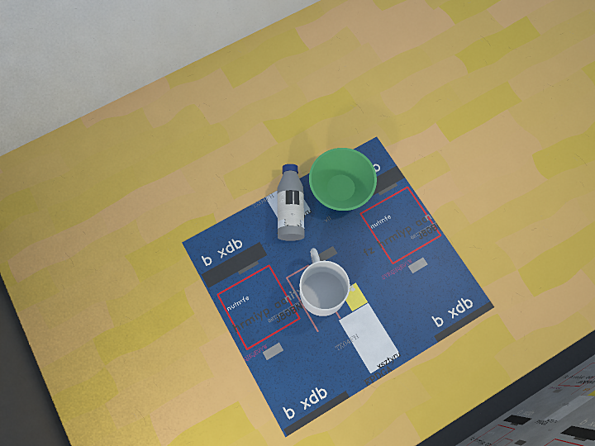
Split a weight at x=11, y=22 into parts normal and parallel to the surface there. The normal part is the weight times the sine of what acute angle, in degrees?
0 degrees
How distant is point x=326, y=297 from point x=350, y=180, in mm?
230 millimeters
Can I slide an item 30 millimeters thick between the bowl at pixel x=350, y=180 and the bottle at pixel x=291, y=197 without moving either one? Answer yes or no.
No
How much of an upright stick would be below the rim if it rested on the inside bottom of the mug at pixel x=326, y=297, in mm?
82 millimeters
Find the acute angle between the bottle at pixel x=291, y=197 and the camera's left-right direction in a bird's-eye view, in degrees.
89 degrees
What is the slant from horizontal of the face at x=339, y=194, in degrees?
0 degrees
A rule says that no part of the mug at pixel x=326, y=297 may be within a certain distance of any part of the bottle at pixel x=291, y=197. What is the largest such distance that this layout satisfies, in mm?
33 millimeters
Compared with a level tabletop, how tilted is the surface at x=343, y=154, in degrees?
59 degrees
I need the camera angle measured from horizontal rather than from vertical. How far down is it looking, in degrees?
73 degrees
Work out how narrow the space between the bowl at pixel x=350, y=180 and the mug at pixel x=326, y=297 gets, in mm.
80 millimeters
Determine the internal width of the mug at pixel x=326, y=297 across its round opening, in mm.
78 millimeters
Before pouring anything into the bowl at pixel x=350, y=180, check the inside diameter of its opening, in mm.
115 millimeters
